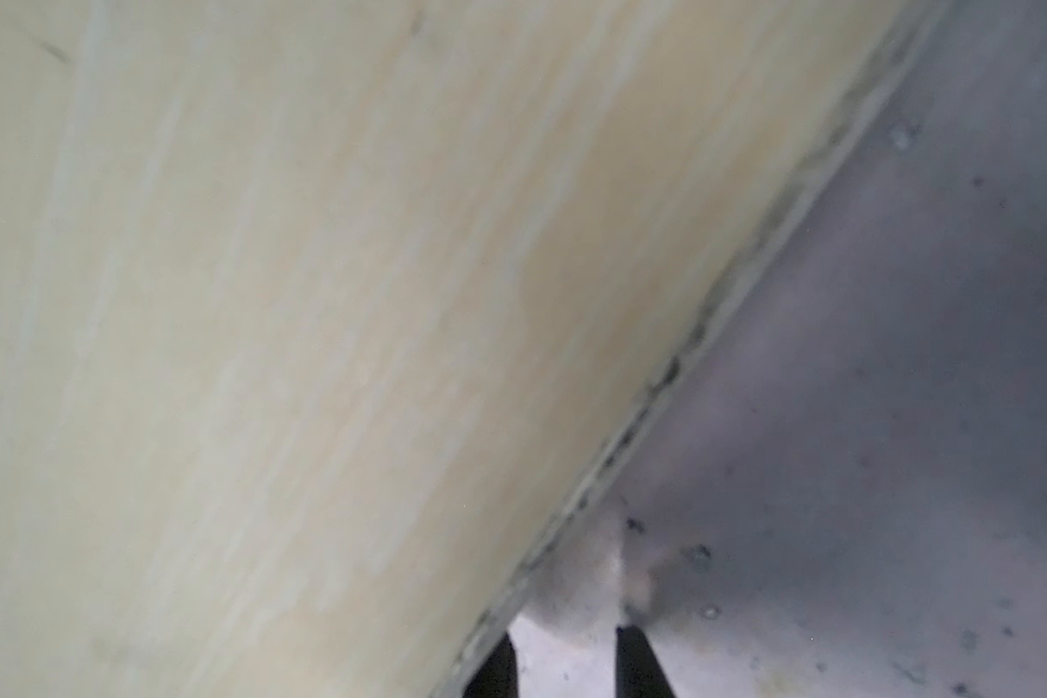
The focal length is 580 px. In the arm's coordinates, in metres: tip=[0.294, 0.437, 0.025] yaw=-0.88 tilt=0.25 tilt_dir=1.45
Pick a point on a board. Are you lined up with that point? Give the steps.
Board: pixel (165, 236)
Where the gripper would land: (563, 620)
Offset right in the image: about -0.045 m
Offset up in the image: about 0.065 m
Image right, in the arm's axes = (cos(yaw), sin(yaw)) = (cos(-0.88), sin(-0.88)) = (0.637, -0.771)
Image up, in the arm's axes = (-sin(yaw), cos(yaw)) = (0.771, 0.637)
Move = offset right * image right + offset up * image up = -0.045 * (0.637, -0.771) + 0.065 * (0.771, 0.637) = (0.021, 0.076) m
New position = tip + move = (0.294, 0.437) + (0.021, 0.076) = (0.315, 0.513) m
Length of the move = sqrt(0.021^2 + 0.076^2) = 0.079 m
Lined up (within 0.02 m)? 0.079 >= 0.02, so no
